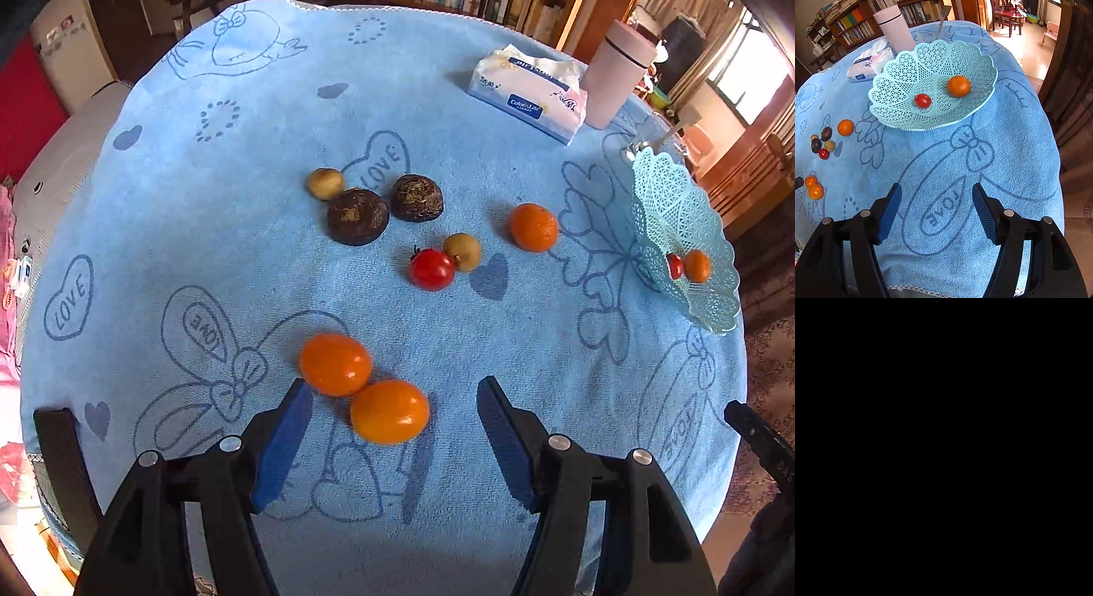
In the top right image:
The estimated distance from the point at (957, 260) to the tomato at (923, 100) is 0.245m.
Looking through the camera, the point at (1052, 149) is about 0.149m away.
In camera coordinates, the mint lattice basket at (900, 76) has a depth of 0.255m.
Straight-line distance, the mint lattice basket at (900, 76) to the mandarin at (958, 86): 0.131m.
